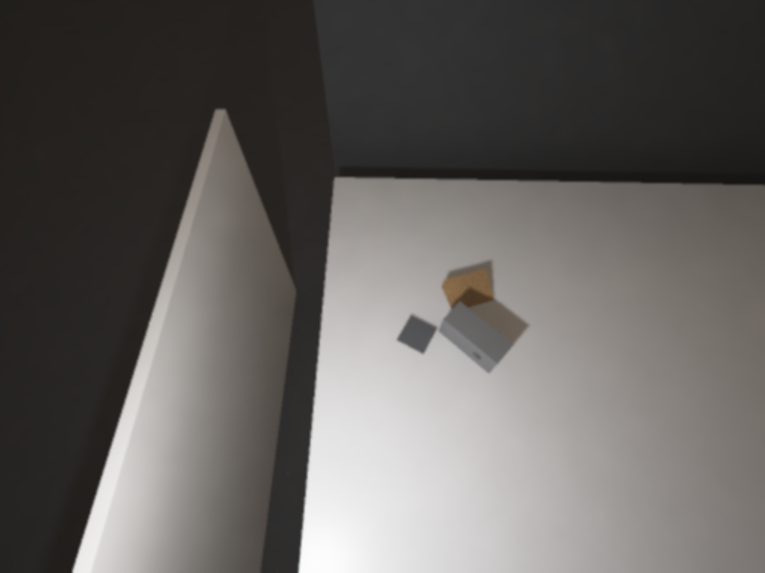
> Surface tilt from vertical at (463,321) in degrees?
89
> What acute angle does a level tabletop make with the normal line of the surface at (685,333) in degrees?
90
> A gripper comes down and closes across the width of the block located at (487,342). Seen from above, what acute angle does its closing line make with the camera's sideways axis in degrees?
48
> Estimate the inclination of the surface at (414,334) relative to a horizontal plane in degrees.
0
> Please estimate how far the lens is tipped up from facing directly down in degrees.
28
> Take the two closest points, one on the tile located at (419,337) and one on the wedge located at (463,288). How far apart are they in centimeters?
5.2
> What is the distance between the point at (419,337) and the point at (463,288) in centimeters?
14.2
